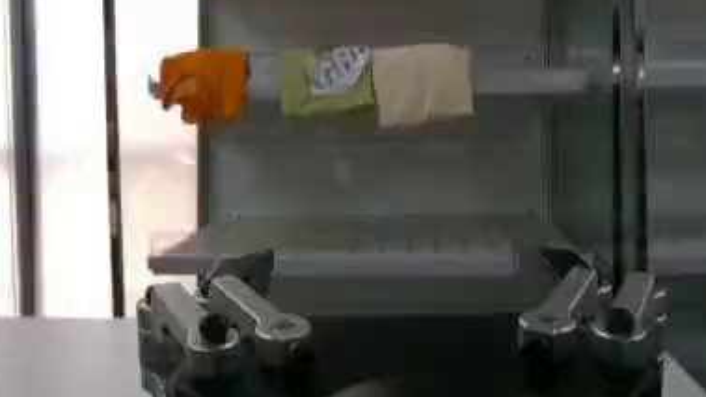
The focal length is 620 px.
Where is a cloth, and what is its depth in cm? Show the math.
Position in the image: (421, 73)
Opposite edges: (375, 87), (470, 82)
Apparent size = √((470 - 375)² + (87 - 82)²) = 95 px
Actual size ≈ 18.8 cm
Distance = focal length × actual size / apparent size = 620 × 18.8 / 95 = 122.7 cm
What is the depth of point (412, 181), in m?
1.604
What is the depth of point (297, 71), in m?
1.252
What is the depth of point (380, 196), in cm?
161.2
